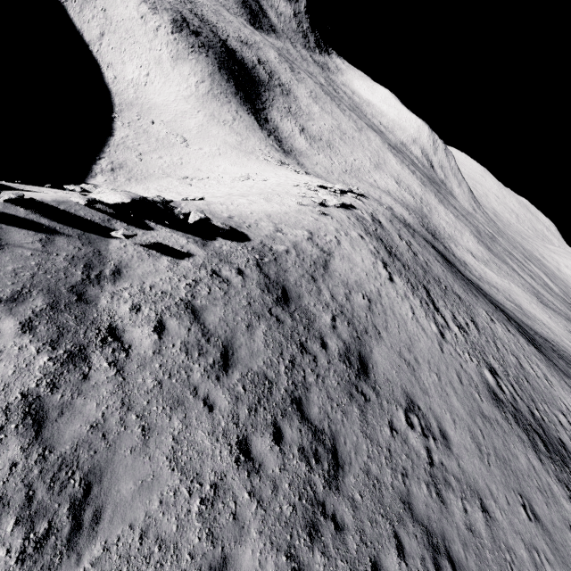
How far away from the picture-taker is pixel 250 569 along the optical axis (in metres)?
5.28

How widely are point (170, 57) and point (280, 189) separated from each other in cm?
5564

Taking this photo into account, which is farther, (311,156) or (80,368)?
(311,156)

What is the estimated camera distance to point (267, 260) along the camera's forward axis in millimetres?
12570

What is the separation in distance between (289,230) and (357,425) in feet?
37.0

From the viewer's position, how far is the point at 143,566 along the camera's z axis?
4570 mm

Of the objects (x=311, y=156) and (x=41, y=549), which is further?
(x=311, y=156)

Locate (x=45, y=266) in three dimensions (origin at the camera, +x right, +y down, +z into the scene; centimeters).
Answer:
(-617, -49, 732)

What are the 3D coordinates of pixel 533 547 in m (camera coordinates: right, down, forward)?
(8.51, 9.00, 9.81)

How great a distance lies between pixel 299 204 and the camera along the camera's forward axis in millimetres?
24609

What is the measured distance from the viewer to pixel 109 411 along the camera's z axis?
5.67 m

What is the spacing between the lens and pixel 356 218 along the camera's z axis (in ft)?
83.4

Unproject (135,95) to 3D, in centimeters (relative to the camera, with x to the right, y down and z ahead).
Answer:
(-2970, -3746, 5641)

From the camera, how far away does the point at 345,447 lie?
8.23 metres

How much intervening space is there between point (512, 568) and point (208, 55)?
89.6m

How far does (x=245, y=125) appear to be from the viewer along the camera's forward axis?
64438 millimetres

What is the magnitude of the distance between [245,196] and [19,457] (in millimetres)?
23569

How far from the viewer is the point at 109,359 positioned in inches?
249

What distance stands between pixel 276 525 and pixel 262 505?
1.48ft

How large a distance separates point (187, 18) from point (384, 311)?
91299mm

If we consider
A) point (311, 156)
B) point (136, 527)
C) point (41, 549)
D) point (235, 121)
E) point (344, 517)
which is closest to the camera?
point (41, 549)

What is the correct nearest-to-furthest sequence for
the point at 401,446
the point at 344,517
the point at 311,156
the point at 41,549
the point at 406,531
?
the point at 41,549 → the point at 344,517 → the point at 406,531 → the point at 401,446 → the point at 311,156
